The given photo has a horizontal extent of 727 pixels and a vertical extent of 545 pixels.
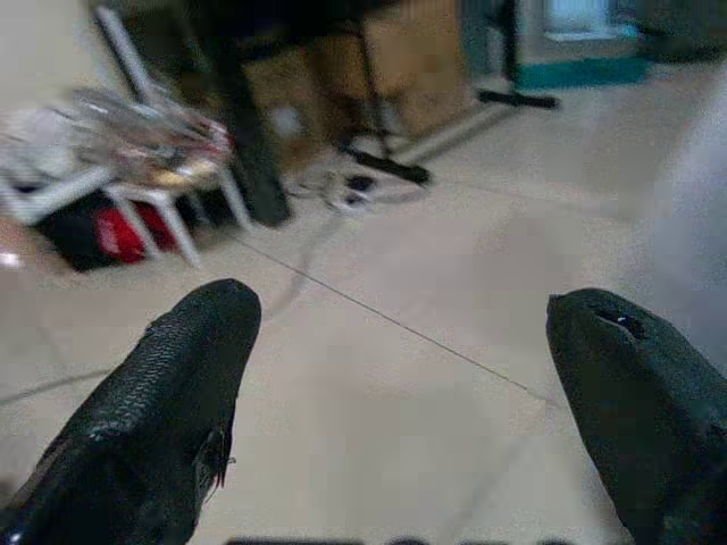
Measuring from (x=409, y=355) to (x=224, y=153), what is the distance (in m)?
0.70

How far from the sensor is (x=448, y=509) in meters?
0.65

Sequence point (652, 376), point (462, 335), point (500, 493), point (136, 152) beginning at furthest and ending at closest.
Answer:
point (136, 152)
point (462, 335)
point (500, 493)
point (652, 376)

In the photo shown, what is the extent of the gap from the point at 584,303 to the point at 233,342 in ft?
0.21

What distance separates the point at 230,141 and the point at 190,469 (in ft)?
4.08

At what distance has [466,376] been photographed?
0.82 meters

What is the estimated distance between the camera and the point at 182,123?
1.10 metres

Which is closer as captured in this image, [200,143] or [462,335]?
[462,335]

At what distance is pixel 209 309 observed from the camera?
0.08 m

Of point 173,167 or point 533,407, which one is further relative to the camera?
point 173,167

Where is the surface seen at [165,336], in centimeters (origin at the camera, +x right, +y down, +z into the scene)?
(-3.2, 1.0, 7.2)

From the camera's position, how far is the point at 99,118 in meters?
1.11

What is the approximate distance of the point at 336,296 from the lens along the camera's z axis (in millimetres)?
1039

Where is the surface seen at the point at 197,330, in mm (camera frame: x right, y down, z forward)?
(-27, 9, 74)

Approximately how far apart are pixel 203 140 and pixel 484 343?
830mm

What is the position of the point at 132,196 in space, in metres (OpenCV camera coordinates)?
(-0.606, -0.190, 1.180)

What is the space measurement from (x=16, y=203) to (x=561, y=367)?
144.2 cm

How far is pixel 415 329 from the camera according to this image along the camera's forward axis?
920 mm

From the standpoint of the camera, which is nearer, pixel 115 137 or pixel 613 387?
pixel 613 387

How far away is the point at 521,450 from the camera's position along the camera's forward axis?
2.285 ft

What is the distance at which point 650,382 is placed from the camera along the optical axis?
6.8cm

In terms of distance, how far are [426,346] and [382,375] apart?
102 mm

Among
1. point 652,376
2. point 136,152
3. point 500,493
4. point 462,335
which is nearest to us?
point 652,376
